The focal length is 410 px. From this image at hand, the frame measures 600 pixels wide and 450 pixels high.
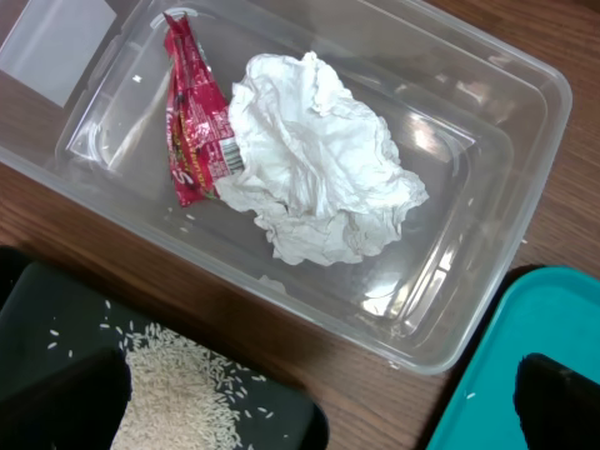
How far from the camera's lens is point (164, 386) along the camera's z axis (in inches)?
12.19

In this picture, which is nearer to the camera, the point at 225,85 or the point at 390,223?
the point at 390,223

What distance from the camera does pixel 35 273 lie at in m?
0.324

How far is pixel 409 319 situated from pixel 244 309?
128mm

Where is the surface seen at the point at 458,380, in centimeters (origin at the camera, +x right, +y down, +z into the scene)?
(12.2, 12.0, 30.3)

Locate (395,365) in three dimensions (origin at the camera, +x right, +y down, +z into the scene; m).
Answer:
(0.074, 0.108, 0.308)

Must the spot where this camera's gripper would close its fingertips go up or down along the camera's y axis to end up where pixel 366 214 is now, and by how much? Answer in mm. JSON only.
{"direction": "up", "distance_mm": 42}

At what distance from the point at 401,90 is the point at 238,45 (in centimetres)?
14.0

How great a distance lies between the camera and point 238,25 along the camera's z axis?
1.121 feet

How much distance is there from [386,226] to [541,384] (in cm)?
22.1

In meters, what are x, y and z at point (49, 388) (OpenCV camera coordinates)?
(-0.044, 0.029, 0.073)

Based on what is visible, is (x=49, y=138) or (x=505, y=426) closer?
(x=505, y=426)

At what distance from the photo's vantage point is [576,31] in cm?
33.2

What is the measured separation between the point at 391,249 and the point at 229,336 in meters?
0.143

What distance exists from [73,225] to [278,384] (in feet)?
0.669

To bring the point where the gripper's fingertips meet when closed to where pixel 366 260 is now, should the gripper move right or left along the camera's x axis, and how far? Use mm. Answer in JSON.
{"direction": "right", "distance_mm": 48}

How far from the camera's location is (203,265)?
305mm

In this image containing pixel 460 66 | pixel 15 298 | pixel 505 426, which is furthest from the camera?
pixel 15 298

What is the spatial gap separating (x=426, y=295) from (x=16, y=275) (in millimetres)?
317

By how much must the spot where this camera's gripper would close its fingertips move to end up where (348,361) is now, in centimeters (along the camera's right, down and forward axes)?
(3.3, 7.1, 21.5)

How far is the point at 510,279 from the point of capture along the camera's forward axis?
12.28 inches

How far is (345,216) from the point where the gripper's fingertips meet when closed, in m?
0.208

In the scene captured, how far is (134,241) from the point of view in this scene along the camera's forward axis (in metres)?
0.328

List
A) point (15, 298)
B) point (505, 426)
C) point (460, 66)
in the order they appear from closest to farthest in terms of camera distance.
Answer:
point (460, 66)
point (505, 426)
point (15, 298)

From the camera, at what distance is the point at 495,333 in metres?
0.303

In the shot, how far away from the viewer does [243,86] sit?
30.2cm
